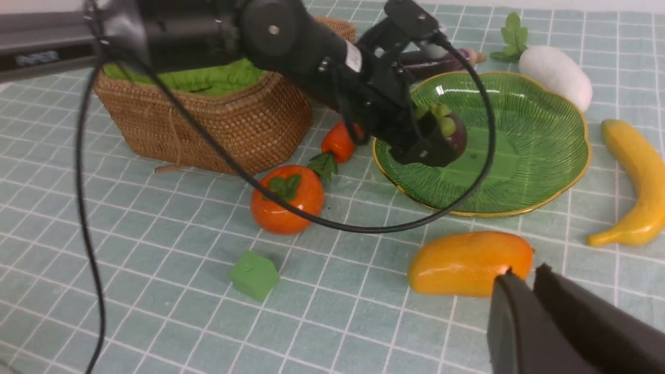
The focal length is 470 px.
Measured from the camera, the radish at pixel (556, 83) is 604 mm away.
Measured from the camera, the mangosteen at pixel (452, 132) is 460 mm away.
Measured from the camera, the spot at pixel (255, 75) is 681 mm away.
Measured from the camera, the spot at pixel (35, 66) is 294 mm away.
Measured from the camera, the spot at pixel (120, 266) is 568 mm away.
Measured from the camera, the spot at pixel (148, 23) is 312 mm away.
